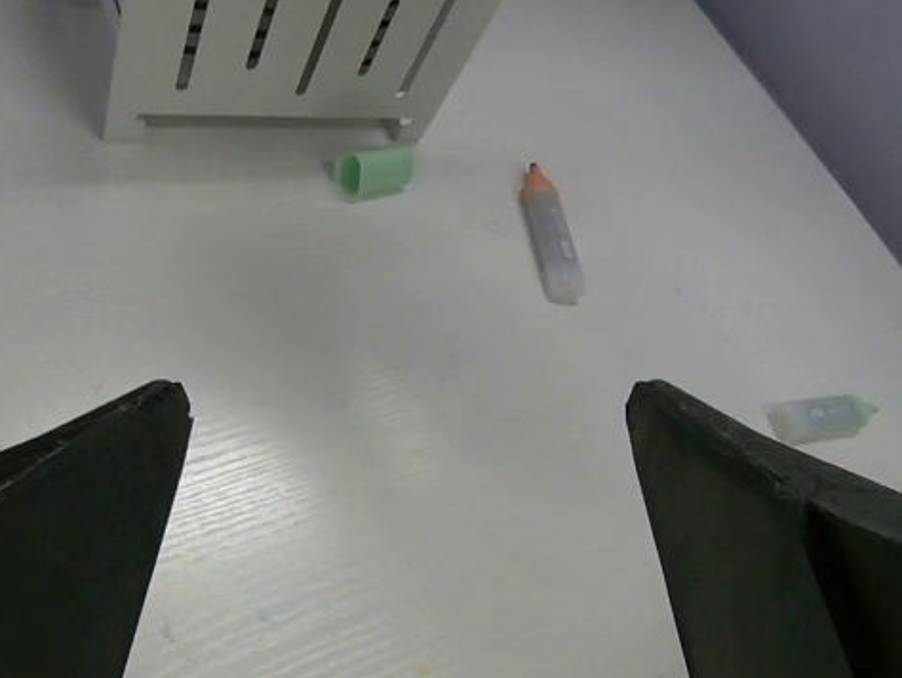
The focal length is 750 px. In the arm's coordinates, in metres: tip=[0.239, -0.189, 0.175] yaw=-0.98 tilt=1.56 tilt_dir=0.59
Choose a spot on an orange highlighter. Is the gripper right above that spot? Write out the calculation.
Orange highlighter: pixel (564, 282)
Where the gripper would land: (228, 620)
Gap right in the image ≈ 0.157 m
Gap up in the image ≈ 0.205 m
Image right, in the arm's axes = (cos(yaw), sin(yaw)) = (cos(-0.98), sin(-0.98)) = (0.557, -0.830)
Image up, in the arm's axes = (-sin(yaw), cos(yaw)) = (0.830, 0.557)
Move = gap right * image right + gap up * image up = 0.157 * (0.557, -0.830) + 0.205 * (0.830, 0.557) = (0.258, -0.016) m
Target = tip + move = (0.239, -0.189) + (0.258, -0.016) = (0.497, -0.205) m
Length of the move = sqrt(0.258^2 + (-0.016)^2) = 0.258 m
Lined up (within 0.02 m)? 0.258 >= 0.02, so no
